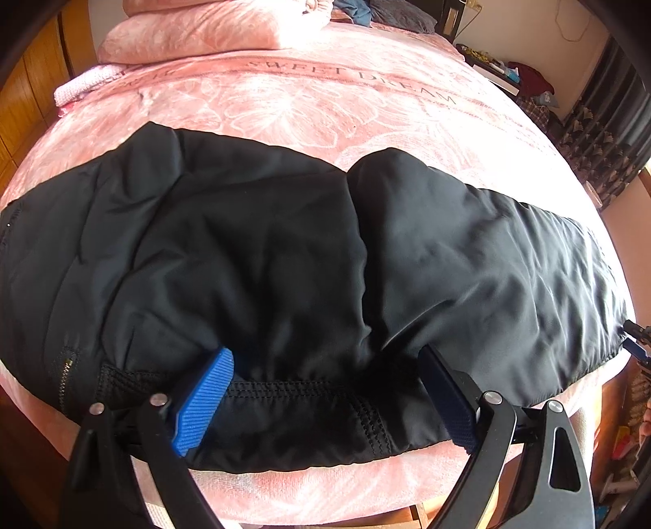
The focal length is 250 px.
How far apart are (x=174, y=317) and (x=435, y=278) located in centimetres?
14.0

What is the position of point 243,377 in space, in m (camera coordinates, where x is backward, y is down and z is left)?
(-0.112, 0.049, 0.040)

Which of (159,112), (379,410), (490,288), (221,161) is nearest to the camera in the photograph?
(379,410)

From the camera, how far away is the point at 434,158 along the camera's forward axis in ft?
0.815

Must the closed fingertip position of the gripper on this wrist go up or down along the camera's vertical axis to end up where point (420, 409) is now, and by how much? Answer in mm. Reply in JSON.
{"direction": "down", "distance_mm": 32}

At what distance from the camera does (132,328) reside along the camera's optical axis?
0.102 metres

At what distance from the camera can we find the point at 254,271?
12.5cm

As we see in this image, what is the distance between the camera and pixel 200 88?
27.4cm

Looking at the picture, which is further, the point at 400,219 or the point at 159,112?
the point at 159,112

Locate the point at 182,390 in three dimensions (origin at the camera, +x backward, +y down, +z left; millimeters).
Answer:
(-73, 41, 52)

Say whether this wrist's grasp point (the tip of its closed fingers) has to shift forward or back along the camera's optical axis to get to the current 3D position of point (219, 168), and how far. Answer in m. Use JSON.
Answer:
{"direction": "forward", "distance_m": 0.026}

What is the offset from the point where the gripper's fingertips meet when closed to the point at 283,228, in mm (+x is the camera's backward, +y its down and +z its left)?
(-1, -61, 22)

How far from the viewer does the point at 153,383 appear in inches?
3.71

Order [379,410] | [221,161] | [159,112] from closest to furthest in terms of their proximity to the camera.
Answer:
[379,410] < [221,161] < [159,112]

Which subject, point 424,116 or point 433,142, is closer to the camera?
point 433,142

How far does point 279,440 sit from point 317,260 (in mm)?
91

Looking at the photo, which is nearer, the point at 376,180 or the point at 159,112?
the point at 376,180

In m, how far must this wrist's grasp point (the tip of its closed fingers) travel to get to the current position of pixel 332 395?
0.030

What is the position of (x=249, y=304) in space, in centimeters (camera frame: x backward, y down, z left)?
(-12.0, 1.4, 3.8)

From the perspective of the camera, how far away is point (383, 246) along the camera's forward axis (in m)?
0.128

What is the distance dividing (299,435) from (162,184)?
18.8cm

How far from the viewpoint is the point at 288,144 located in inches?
8.82

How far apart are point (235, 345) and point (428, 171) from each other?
165mm

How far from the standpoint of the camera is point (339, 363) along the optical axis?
0.115 metres

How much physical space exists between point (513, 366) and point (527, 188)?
0.307m

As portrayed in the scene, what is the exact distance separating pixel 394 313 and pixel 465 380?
49 mm

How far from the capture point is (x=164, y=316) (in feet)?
0.360
